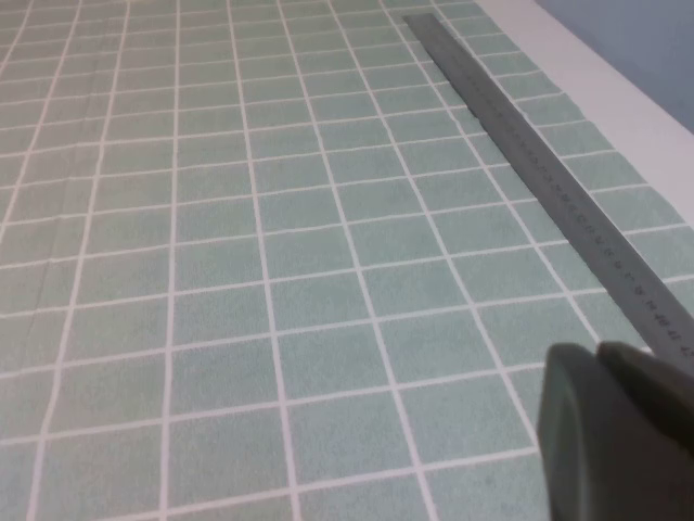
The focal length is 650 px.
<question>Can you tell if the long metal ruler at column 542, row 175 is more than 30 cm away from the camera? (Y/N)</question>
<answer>Y</answer>
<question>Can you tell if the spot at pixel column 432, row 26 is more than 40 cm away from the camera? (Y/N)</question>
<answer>Y</answer>
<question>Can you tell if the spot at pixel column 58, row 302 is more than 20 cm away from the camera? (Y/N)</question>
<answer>Y</answer>
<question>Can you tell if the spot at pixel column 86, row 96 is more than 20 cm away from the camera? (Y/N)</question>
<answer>Y</answer>
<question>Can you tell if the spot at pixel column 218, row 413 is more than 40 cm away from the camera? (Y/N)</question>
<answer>N</answer>
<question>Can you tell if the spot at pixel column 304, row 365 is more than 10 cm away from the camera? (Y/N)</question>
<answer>Y</answer>
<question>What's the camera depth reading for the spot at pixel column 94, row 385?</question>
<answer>28.8 cm</answer>
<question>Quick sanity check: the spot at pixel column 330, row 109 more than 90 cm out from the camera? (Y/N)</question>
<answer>N</answer>
